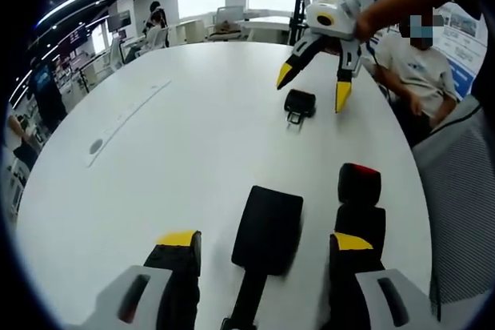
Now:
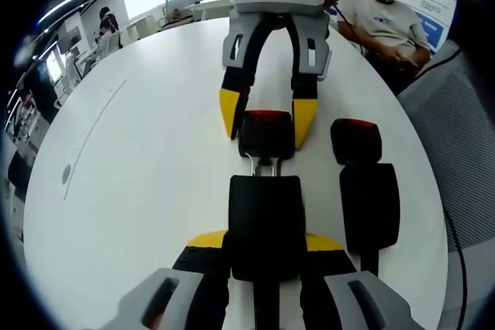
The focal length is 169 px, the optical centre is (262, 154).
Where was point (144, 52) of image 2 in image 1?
[191, 57]
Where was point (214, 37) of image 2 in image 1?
[258, 61]
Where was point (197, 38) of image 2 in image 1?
[243, 58]
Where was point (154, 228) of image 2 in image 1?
[173, 215]
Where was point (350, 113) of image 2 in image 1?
[362, 159]
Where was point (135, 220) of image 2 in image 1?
[157, 204]
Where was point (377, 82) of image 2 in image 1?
[395, 133]
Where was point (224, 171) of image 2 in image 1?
[244, 185]
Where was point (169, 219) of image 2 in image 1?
[189, 212]
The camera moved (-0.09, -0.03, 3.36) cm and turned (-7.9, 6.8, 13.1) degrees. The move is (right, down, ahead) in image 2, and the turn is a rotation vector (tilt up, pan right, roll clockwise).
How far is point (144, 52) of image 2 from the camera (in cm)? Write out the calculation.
In image 1: (191, 57)
Lens distortion: too large to triangulate
Depth by eye ≈ 36.5 cm
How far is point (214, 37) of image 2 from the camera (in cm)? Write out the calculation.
In image 1: (258, 61)
Lens distortion: too large to triangulate
Depth by eye ≈ 35.7 cm
